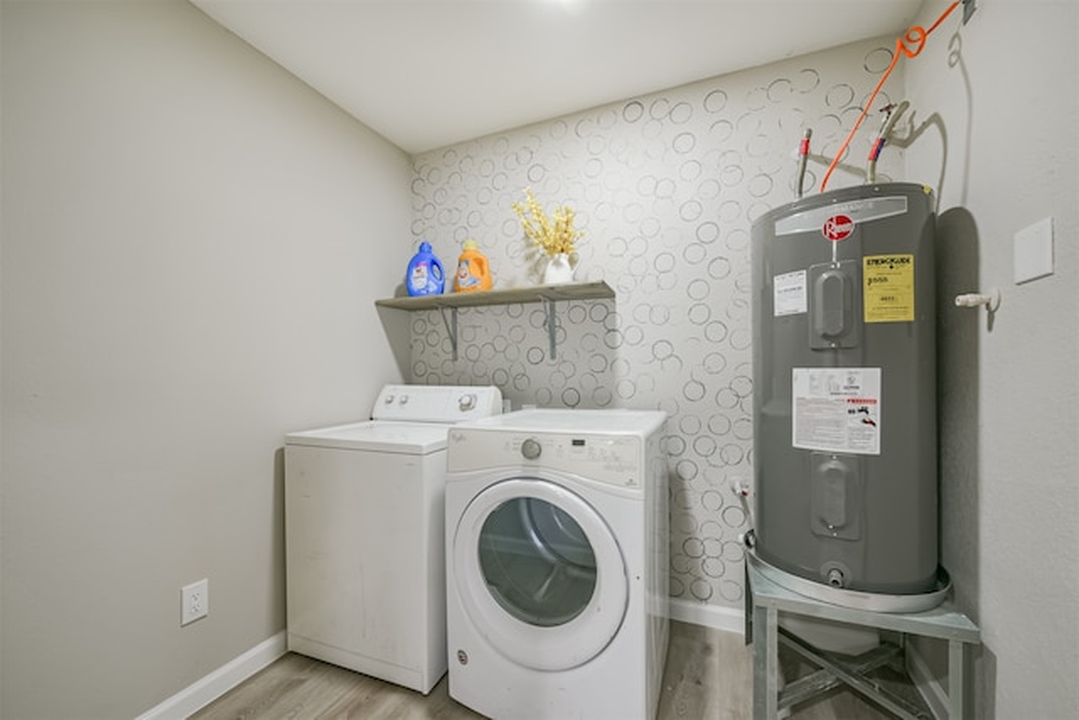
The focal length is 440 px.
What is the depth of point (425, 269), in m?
2.229
